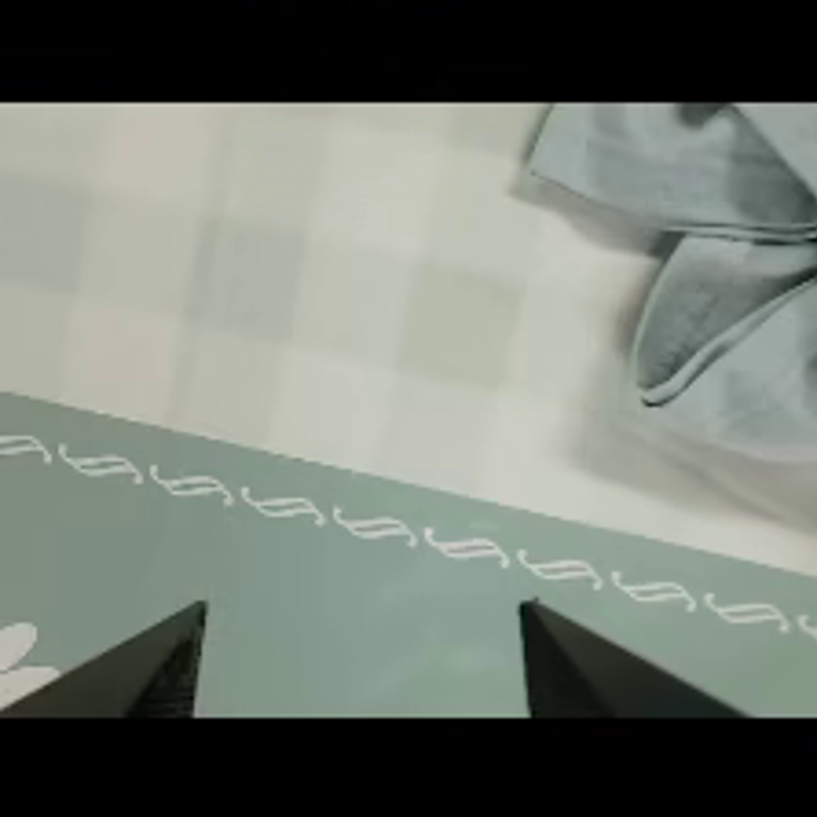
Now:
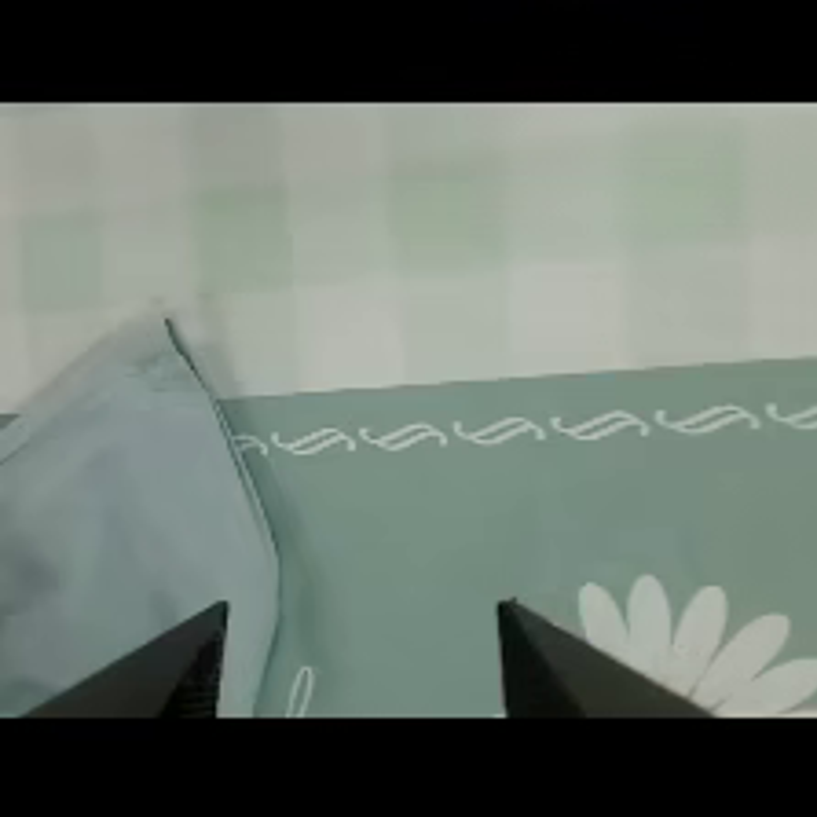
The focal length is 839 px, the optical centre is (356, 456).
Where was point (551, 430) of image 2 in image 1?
[693, 604]
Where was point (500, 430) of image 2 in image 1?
[646, 591]
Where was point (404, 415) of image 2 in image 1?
[560, 552]
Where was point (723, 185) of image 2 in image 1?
out of view
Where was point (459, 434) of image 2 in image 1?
[607, 584]
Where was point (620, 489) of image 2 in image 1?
[738, 672]
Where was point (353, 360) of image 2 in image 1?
[526, 486]
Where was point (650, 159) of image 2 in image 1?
out of view
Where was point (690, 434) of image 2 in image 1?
[814, 641]
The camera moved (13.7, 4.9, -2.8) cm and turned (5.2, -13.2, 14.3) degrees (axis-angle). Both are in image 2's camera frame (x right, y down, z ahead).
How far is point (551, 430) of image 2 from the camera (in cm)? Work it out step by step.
Same point in image 1: (693, 604)
Lens distortion: small
With the camera's turn undone = (693, 604) rotated by (-5.2, 13.2, -14.3) degrees = (995, 581)
Disparity in x = 995 - 551 = 444 px
Pixels from centre = 995 - 356 = 639 px
Depth = (focal length * move right - pixels from centre * move ahead) / disparity = (839 * 13.7 - 639 * (-2.8)) / 444 = (11494.3 - (-1789.2)) / 444 = 13283.5 / 444 = 29.9 cm
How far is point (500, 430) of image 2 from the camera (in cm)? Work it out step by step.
Same point in image 1: (646, 591)
Lens distortion: small
With the camera's turn undone = (646, 591) rotated by (-5.2, 13.2, -14.3) degrees = (931, 578)
Disparity in x = 931 - 500 = 431 px
Pixels from centre = 931 - 356 = 575 px
Depth = (focal length * move right - pixels from centre * move ahead) / disparity = (839 * 13.7 - 575 * (-2.8)) / 431 = (11494.3 - (-1610)) / 431 = 13104.3 / 431 = 30.4 cm
